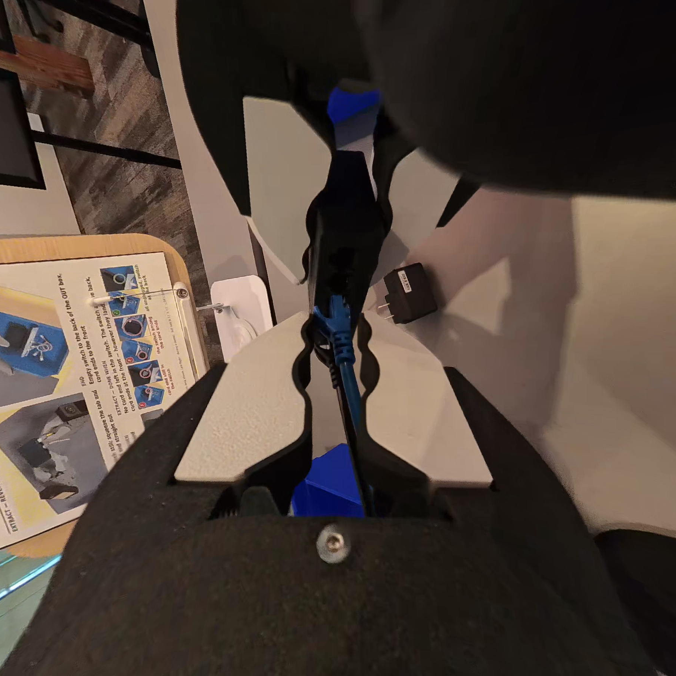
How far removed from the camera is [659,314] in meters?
0.220

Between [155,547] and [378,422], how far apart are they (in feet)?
0.165

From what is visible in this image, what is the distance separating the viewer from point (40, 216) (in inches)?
115.28

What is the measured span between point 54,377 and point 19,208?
12.816ft

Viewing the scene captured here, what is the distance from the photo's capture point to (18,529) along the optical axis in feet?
1.047

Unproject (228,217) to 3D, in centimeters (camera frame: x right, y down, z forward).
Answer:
(-18.2, -20.1, 49.5)

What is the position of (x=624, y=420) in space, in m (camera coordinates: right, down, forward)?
(0.236, 0.067, 0.248)

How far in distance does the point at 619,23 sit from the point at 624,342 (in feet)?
0.958

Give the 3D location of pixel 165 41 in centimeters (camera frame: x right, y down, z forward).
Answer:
(-28.5, -49.0, 48.7)

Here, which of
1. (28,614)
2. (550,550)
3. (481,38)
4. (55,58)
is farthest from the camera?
(28,614)

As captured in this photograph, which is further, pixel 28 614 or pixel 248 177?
pixel 28 614

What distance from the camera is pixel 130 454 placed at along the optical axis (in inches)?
2.66

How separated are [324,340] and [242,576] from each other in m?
0.105

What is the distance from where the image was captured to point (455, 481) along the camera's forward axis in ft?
0.209

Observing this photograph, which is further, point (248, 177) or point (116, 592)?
point (248, 177)

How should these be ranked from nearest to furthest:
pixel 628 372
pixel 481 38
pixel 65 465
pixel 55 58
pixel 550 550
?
pixel 481 38 → pixel 550 550 → pixel 628 372 → pixel 65 465 → pixel 55 58

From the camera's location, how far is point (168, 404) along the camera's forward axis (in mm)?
379

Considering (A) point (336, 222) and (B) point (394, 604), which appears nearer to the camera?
(B) point (394, 604)

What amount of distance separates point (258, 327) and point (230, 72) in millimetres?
454

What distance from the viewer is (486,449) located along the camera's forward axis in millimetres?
70

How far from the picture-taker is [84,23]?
2.024 m

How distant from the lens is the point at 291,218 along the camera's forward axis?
0.368ft
